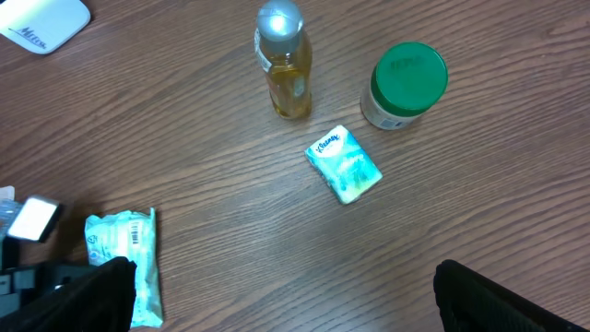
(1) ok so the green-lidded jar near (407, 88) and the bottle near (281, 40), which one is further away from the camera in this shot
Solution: the green-lidded jar
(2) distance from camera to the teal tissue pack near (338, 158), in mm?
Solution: ~321 millimetres
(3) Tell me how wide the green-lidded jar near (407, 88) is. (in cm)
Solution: ~6.0 centimetres
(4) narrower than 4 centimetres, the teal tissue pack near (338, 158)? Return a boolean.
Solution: false
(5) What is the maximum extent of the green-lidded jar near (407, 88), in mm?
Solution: ~93 millimetres
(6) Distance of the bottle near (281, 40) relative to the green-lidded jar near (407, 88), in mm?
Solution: ~130 millimetres
